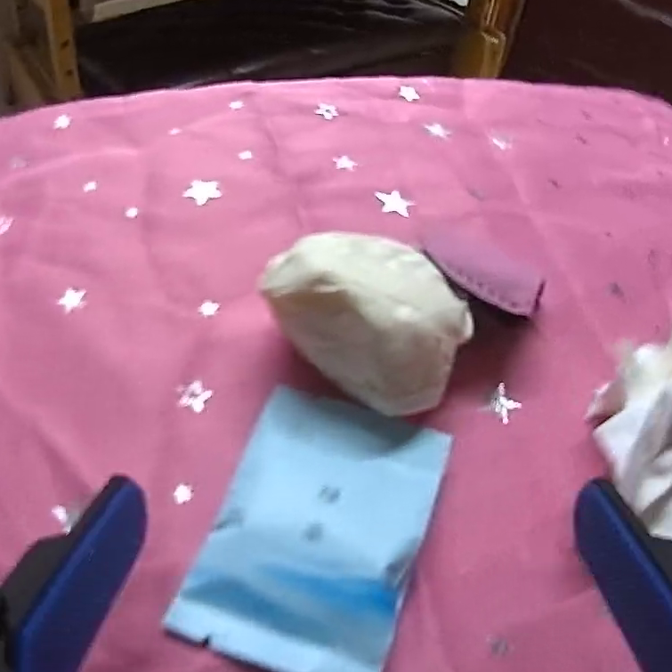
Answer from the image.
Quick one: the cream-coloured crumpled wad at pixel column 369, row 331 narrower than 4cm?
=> no
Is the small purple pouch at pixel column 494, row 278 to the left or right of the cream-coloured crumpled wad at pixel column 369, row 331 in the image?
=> right
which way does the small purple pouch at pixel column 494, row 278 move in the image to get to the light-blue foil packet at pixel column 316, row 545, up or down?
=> down
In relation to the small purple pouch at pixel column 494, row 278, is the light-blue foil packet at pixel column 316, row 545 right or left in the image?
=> left
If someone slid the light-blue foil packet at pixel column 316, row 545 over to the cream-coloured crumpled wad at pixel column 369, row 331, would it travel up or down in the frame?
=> up
